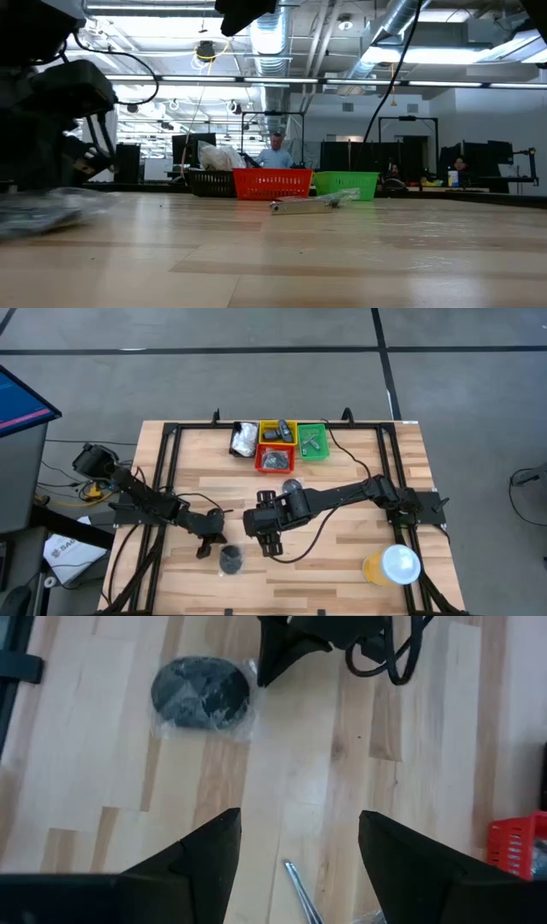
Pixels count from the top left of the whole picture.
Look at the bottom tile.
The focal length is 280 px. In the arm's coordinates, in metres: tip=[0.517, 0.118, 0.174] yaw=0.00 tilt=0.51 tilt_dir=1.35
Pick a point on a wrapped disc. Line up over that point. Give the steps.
Wrapped disc: pixel (202, 695)
Where the gripper would land: (264, 812)
Offset right in the picture ≈ -0.064 m
Offset up in the picture ≈ 0.115 m
Picture right, in the arm's axes = (cos(yaw), sin(yaw)) = (cos(0.00), sin(0.00)) = (1.000, 0.000)
Picture up, in the arm's axes = (-sin(yaw), cos(yaw)) = (0.000, 1.000)
Move = offset right × picture right + offset up × picture up = -0.064 × (1.000, 0.000) + 0.115 × (0.000, 1.000) = (-0.064, 0.115) m
New position = tip + move = (0.517, 0.118) + (-0.064, 0.115) = (0.453, 0.233) m
Distance to move = √((-0.064)² + 0.115²) = 0.132 m
Lined up to begin with (within 0.02 m)? 0.132 ≥ 0.02, so no
